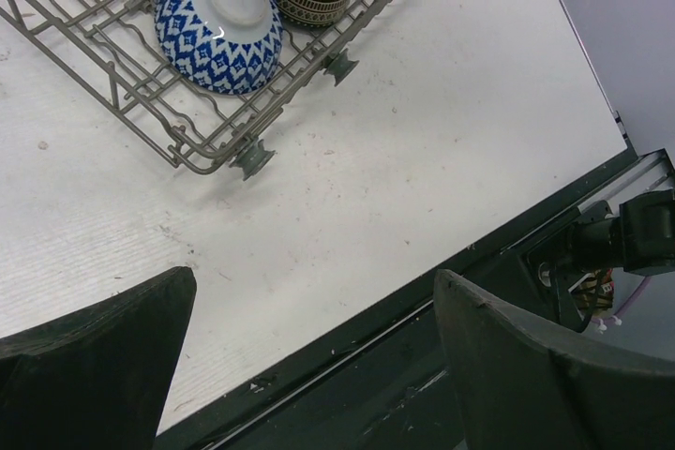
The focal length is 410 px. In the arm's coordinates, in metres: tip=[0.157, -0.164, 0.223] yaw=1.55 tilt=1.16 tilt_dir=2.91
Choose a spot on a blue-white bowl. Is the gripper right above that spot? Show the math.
Blue-white bowl: pixel (219, 35)
Spot straight below the gripper: (212, 301)
Error right in the picture ≈ -0.019 m
Error up in the picture ≈ 0.211 m
Picture right, in the arm's axes = (cos(yaw), sin(yaw)) = (cos(1.55), sin(1.55)) = (0.021, 1.000)
Picture up, in the arm's axes = (-sin(yaw), cos(yaw)) = (-1.000, 0.021)
Move = error right * picture right + error up * picture up = -0.019 * (0.021, 1.000) + 0.211 * (-1.000, 0.021) = (-0.211, -0.015) m
New position = tip + move = (0.157, -0.164) + (-0.211, -0.015) = (-0.054, -0.179) m
Length of the move = sqrt((-0.211)^2 + (-0.015)^2) = 0.212 m
Lined up (within 0.02 m)? 0.212 >= 0.02, so no
